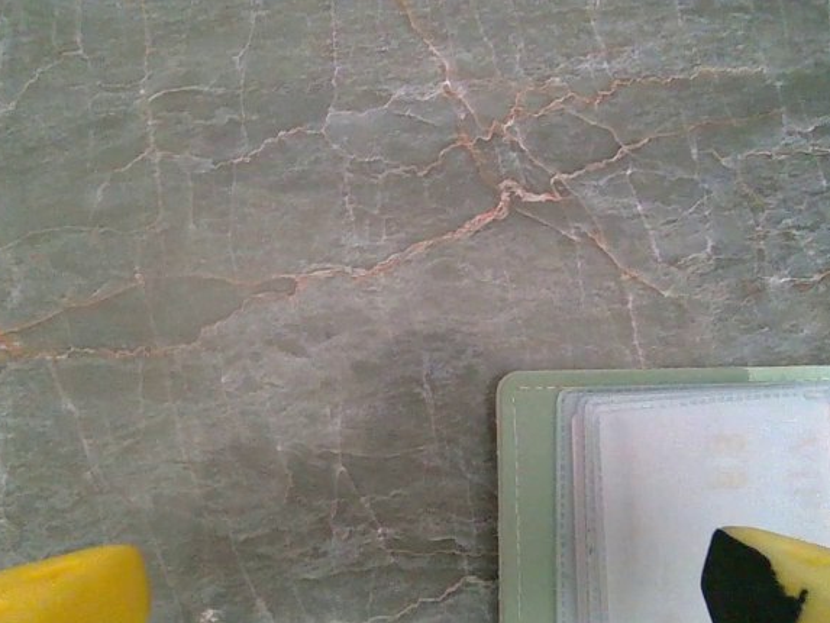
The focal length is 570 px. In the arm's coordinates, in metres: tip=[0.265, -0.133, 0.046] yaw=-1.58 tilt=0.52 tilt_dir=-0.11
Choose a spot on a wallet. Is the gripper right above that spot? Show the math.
Wallet: at (655, 490)
Spot straight below the gripper: (415, 509)
Gap right in the image ≈ 0.052 m
Gap up in the image ≈ 0.005 m
Image right, in the arm's axes = (cos(yaw), sin(yaw)) = (cos(-1.58), sin(-1.58)) = (-0.009, -1.000)
Image up, in the arm's axes = (-sin(yaw), cos(yaw)) = (1.000, -0.009)
Move = gap right · image right + gap up · image up = 0.052 · (-0.009, -1.000) + 0.005 · (1.000, -0.009) = (0.005, -0.052) m
Target = tip + move = (0.265, -0.133) + (0.005, -0.052) = (0.270, -0.185) m
Length of the move = √(0.005² + (-0.052)²) = 0.052 m
Lined up (within 0.02 m)? 0.052 ≥ 0.02, so no
